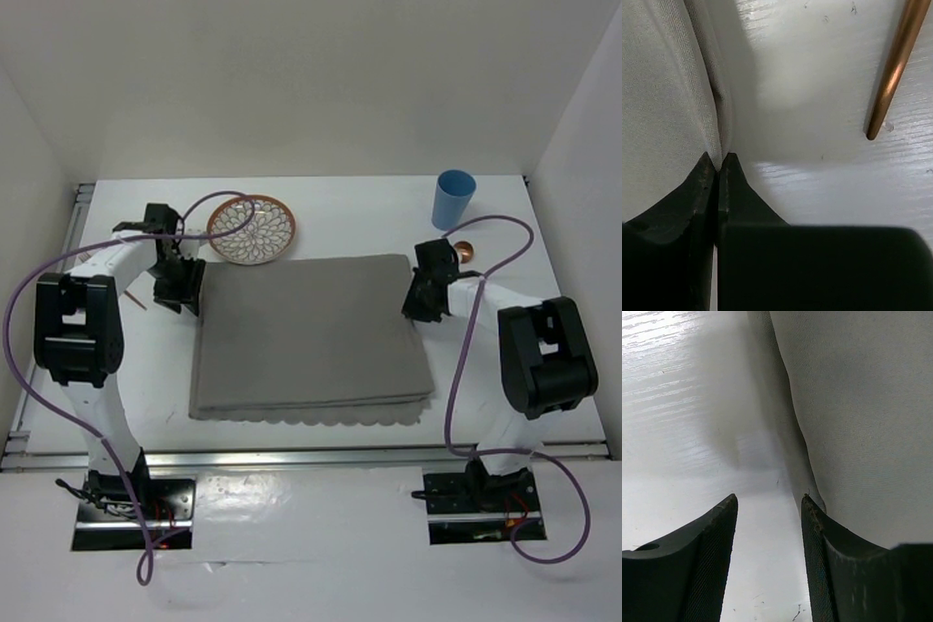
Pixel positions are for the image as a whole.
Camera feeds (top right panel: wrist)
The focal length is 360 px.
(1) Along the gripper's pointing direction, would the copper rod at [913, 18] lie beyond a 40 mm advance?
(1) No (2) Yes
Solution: 1
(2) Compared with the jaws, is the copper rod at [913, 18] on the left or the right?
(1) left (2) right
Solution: 2
